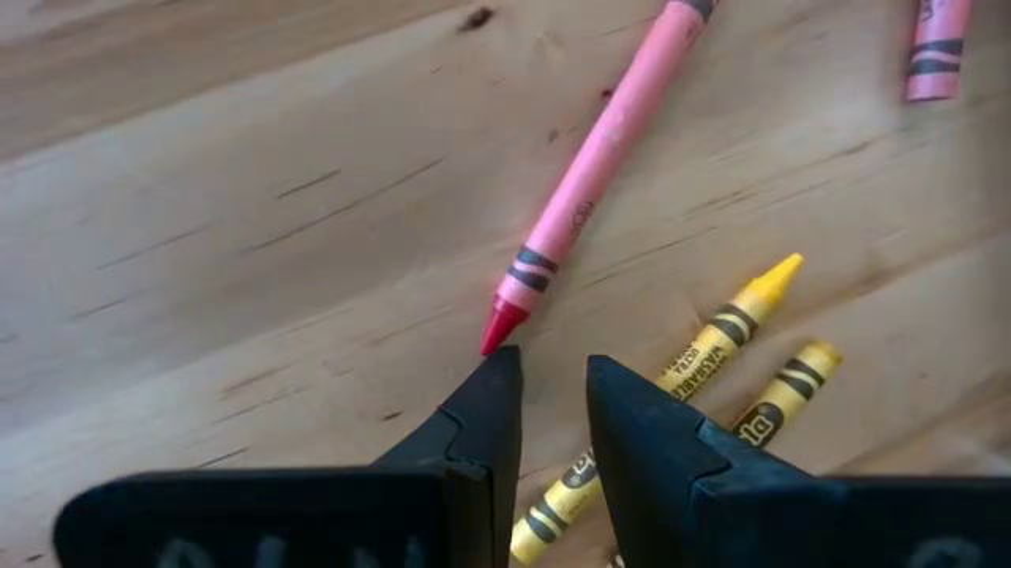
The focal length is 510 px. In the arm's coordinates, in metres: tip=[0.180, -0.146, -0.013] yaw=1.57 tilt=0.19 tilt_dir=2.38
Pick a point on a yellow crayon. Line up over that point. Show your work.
Yellow crayon: pixel (809, 369)
Spot straight below the gripper: (562, 369)
Offset right in the picture ~ 0.058 m
Offset up in the picture ~ -0.003 m
Picture right, in the arm's axes = (cos(yaw), sin(yaw)) = (cos(1.57), sin(1.57)) = (0.001, 1.000)
Picture up, in the arm's axes = (-sin(yaw), cos(yaw)) = (-1.000, 0.001)
Move = offset right * picture right + offset up * picture up = 0.058 * (0.001, 1.000) + (-0.003) * (-1.000, 0.001) = (0.003, 0.058) m
New position = tip + move = (0.180, -0.146) + (0.003, 0.058) = (0.183, -0.088) m
Length of the move = sqrt(0.003**2 + 0.058**2) = 0.058 m
Lined up before the move (within 0.02 m)? 0.058 >= 0.02, so no
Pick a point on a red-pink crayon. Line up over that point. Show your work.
Red-pink crayon: pixel (680, 24)
Spot straight below the gripper: (562, 369)
Offset right in the picture ~ 0.021 m
Offset up in the picture ~ 0.069 m
Picture right, in the arm's axes = (cos(yaw), sin(yaw)) = (cos(1.57), sin(1.57)) = (0.001, 1.000)
Picture up, in the arm's axes = (-sin(yaw), cos(yaw)) = (-1.000, 0.001)
Move = offset right * picture right + offset up * picture up = 0.021 * (0.001, 1.000) + 0.069 * (-1.000, 0.001) = (-0.069, 0.021) m
New position = tip + move = (0.180, -0.146) + (-0.069, 0.021) = (0.111, -0.125) m
Length of the move = sqrt((-0.069)**2 + 0.021**2) = 0.072 m
Lined up before the move (within 0.02 m)? 0.072 >= 0.02, so no
